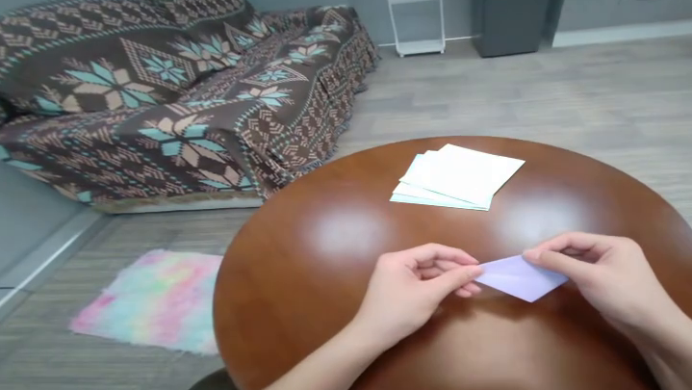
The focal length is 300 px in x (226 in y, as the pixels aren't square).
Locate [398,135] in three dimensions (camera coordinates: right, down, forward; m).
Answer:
(0.304, -0.454, 1.812)

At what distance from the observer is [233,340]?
1.099 feet

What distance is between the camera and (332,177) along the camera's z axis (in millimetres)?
553

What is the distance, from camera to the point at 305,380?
0.208 metres

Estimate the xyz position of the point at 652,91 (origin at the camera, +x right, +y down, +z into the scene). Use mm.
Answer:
(2008, -948, 1732)

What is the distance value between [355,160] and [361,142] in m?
1.351

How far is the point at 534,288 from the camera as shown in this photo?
0.731 feet

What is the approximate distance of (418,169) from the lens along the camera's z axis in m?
0.499

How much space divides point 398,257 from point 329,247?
195 mm

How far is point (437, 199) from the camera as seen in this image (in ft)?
1.424

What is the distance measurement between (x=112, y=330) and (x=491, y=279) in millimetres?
1410

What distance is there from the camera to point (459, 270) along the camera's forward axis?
0.790ft

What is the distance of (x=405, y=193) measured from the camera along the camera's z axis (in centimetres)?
46.0

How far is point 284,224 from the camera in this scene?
49.5 centimetres

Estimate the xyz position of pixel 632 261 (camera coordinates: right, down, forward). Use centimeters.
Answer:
(21.4, 6.4, 18.0)
